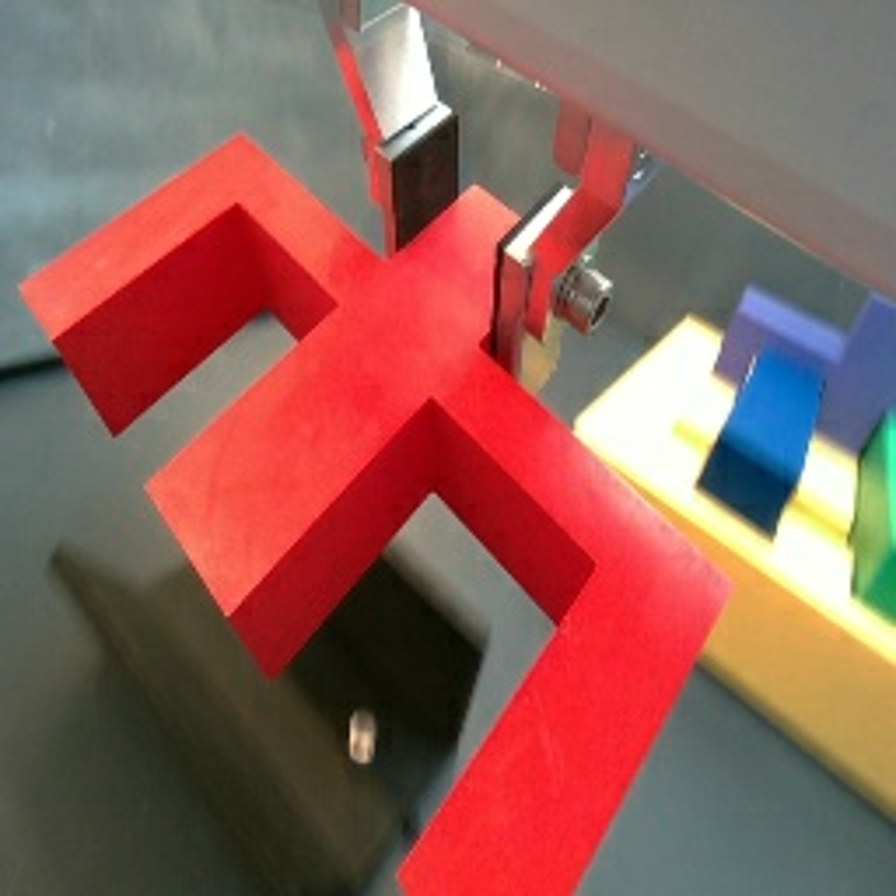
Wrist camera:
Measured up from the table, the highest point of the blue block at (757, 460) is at 0.08 meters.
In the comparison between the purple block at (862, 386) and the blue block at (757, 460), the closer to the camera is the blue block.
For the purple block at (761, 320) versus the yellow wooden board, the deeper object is the purple block.
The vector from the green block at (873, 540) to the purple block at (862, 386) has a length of 0.12 meters.
